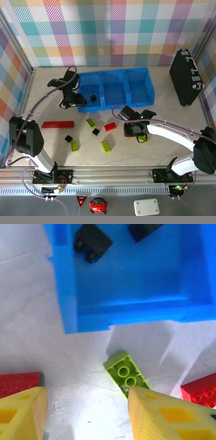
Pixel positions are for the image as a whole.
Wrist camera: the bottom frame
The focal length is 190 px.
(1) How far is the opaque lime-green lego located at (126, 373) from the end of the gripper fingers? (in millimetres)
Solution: roughly 132 mm
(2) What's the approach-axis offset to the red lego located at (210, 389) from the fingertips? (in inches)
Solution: 4.2 in in the pointing direction.
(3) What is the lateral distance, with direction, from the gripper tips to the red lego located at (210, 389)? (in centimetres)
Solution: Something like 15.5 cm to the right.
